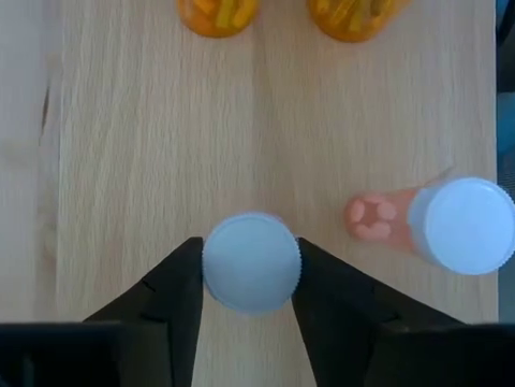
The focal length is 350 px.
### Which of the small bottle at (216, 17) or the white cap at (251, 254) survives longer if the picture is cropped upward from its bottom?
the small bottle

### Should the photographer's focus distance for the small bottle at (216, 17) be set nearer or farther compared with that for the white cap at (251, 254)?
farther

